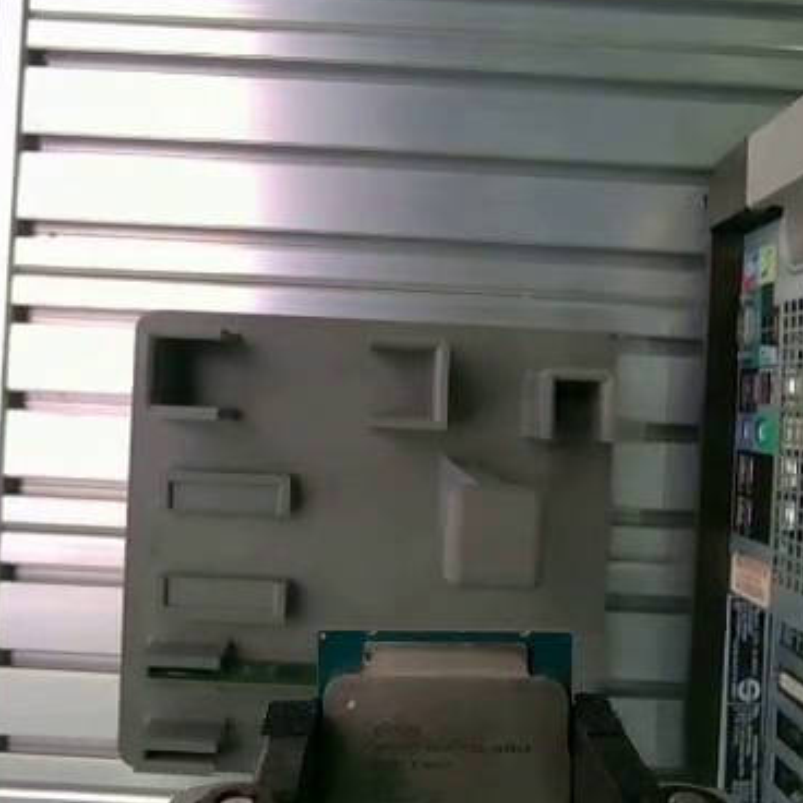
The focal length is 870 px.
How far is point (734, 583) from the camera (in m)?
0.38
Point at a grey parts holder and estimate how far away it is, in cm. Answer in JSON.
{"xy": [339, 474], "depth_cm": 39.3}
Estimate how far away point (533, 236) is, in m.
0.40
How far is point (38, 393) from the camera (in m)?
0.40
